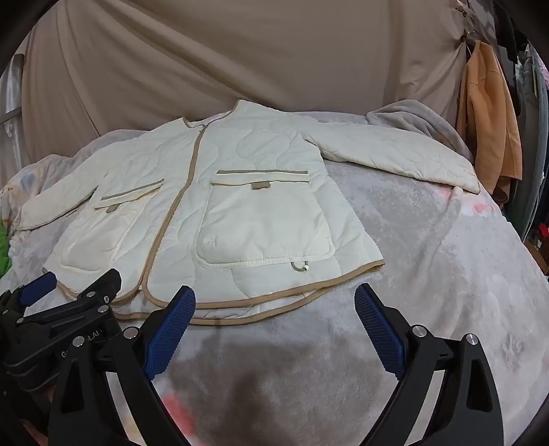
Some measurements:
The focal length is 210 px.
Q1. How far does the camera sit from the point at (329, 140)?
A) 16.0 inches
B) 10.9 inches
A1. A

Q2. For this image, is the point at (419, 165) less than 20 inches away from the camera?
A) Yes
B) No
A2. A

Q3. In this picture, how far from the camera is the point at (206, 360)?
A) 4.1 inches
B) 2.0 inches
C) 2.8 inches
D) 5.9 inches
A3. D

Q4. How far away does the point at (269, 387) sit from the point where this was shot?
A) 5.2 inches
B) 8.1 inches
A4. A

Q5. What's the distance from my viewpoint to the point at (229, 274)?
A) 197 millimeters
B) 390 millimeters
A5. A

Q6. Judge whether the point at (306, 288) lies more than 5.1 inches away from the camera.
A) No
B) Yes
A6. B

